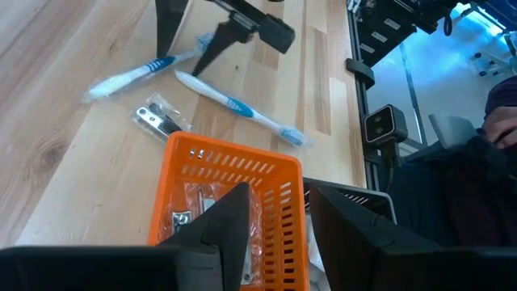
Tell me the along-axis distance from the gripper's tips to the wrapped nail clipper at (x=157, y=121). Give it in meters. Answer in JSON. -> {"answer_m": 0.150}
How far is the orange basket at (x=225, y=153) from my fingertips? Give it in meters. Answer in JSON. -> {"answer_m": 0.117}
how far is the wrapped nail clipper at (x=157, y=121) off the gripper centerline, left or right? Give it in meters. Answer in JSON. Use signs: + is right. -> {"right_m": -0.110}
